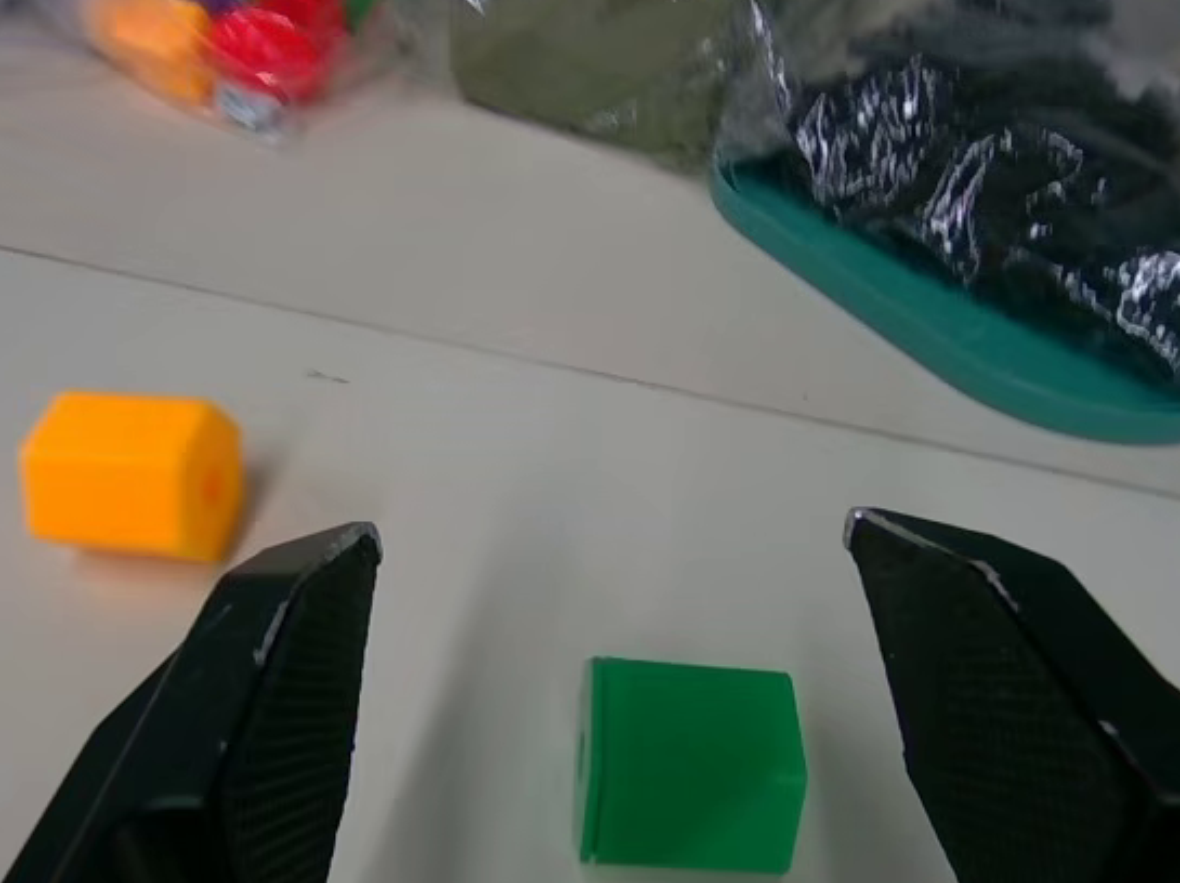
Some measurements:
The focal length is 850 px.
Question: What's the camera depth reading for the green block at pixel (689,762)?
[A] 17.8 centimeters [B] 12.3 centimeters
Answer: B

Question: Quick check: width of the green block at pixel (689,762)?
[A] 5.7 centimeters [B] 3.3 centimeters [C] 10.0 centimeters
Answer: B

